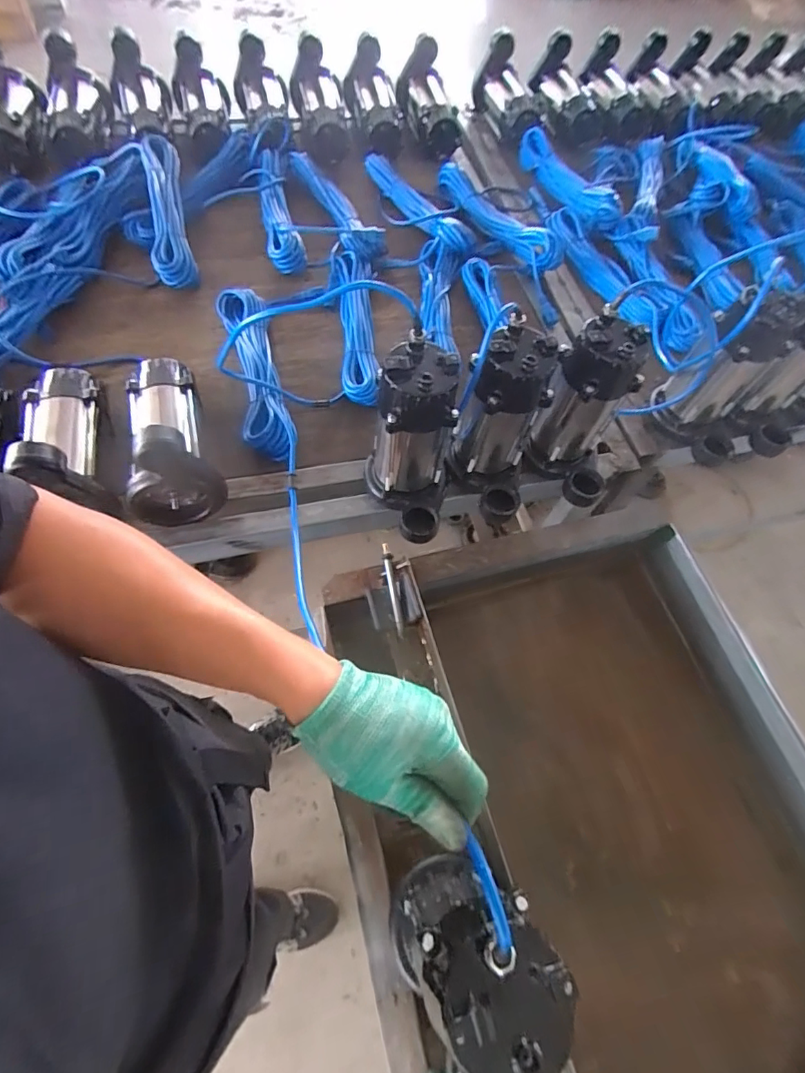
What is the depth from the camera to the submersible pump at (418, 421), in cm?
63.2
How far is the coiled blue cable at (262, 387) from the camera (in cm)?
79.8
